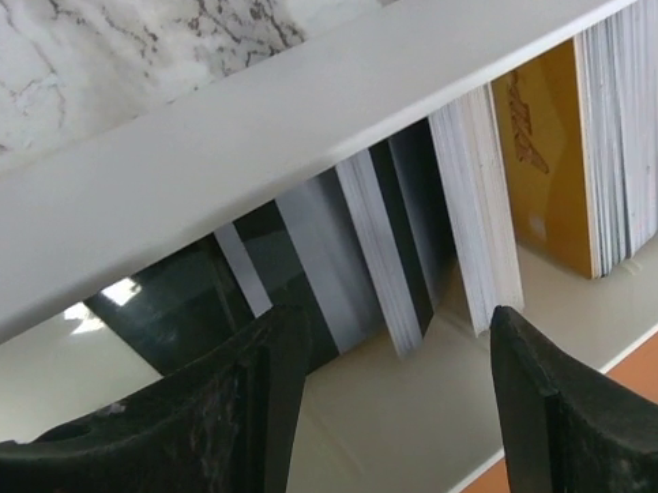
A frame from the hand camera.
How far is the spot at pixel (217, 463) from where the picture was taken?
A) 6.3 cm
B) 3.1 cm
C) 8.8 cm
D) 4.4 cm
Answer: C
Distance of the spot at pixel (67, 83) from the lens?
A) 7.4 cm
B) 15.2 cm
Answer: B
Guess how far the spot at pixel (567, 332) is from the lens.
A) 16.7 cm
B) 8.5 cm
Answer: A
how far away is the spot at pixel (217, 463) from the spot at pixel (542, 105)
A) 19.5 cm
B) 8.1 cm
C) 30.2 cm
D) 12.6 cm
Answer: D
